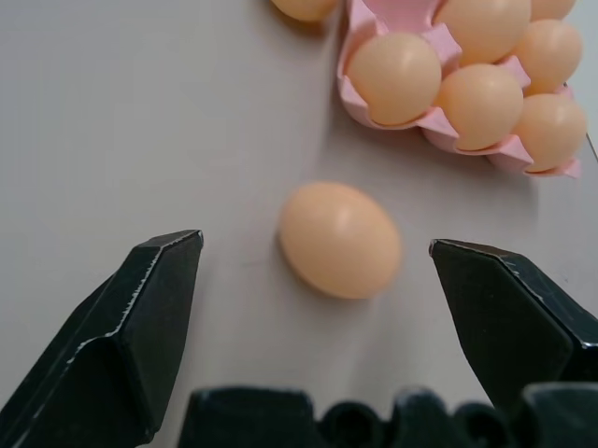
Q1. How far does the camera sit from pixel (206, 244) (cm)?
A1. 12.7

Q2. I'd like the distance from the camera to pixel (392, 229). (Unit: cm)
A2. 13.0

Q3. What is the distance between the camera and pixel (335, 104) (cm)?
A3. 17.7

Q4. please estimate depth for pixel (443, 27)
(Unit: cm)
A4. 17.3

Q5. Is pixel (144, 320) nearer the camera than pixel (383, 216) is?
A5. Yes.

